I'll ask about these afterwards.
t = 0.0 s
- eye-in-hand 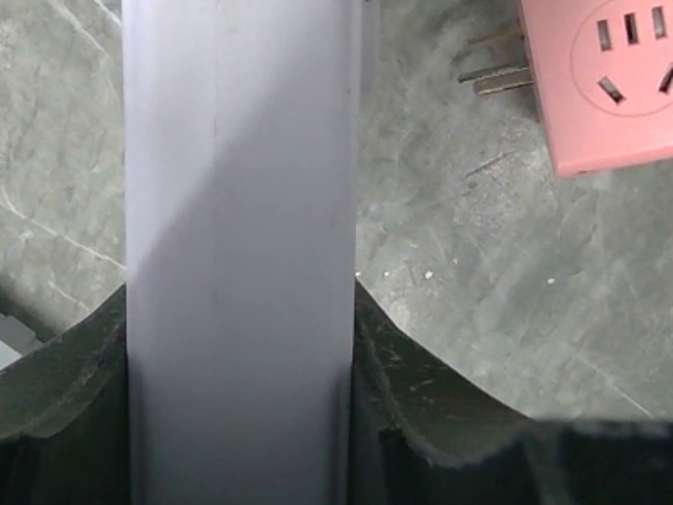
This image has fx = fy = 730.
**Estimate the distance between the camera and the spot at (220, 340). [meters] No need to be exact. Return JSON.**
{"answer_m": 0.09}

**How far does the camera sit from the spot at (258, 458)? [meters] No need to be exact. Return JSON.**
{"answer_m": 0.10}

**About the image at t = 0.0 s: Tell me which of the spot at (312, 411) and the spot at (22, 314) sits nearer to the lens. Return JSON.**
{"answer": "spot at (312, 411)"}

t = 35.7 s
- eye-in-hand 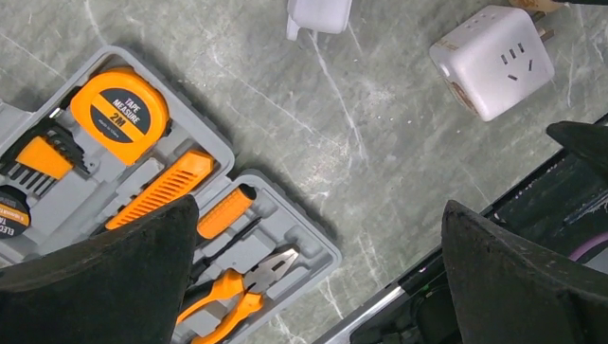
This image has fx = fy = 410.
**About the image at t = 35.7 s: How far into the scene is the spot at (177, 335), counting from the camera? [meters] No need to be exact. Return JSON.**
{"answer_m": 0.41}

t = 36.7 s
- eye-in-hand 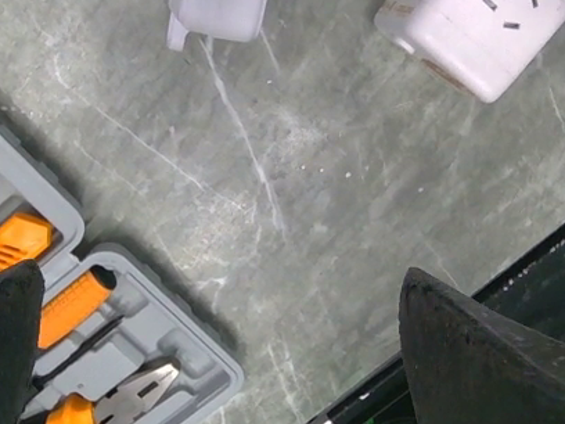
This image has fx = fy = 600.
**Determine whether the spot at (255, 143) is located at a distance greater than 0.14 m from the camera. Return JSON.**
{"answer": true}

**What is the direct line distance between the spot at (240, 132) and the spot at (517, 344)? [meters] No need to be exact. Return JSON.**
{"answer_m": 0.23}

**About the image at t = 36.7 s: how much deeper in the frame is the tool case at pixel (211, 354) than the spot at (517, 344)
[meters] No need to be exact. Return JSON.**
{"answer_m": 0.24}

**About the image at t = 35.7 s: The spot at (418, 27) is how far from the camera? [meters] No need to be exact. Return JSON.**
{"answer_m": 0.30}

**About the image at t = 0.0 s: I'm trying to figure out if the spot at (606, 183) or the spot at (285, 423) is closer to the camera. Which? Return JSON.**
{"answer": "spot at (285, 423)"}

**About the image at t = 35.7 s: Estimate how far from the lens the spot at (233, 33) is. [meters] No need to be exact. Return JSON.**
{"answer_m": 0.30}

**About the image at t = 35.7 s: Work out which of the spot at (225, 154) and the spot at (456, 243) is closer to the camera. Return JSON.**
{"answer": "spot at (456, 243)"}

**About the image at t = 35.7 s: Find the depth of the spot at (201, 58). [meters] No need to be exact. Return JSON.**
{"answer_m": 0.31}

